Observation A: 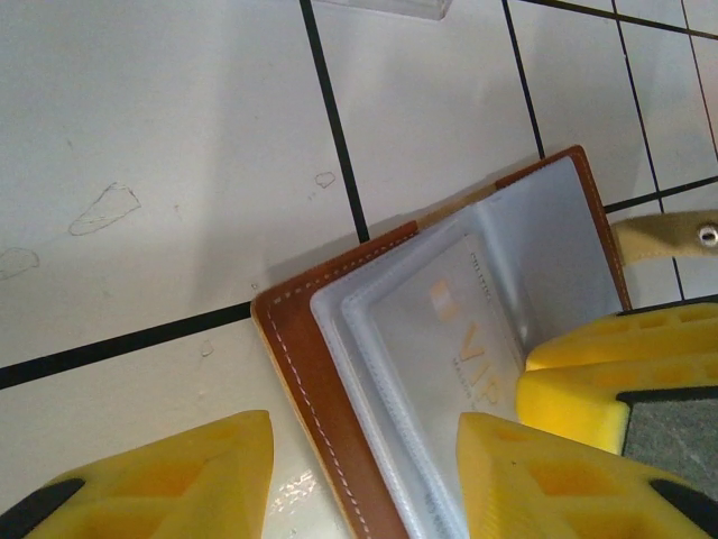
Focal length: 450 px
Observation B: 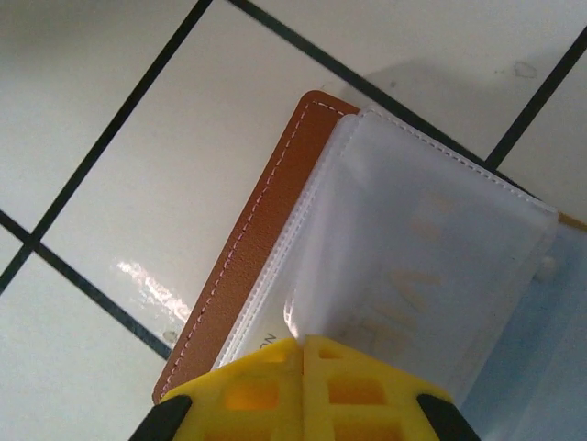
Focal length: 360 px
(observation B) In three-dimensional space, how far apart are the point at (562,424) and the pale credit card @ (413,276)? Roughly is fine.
Around 6cm.
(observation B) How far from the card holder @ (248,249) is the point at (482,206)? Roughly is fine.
Just about 6cm.
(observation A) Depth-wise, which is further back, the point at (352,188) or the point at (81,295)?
I'd go with the point at (352,188).
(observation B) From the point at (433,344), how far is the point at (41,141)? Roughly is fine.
13cm or so.
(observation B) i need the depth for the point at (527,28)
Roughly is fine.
About 10cm.
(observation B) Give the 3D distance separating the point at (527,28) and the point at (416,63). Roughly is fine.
Just about 3cm.
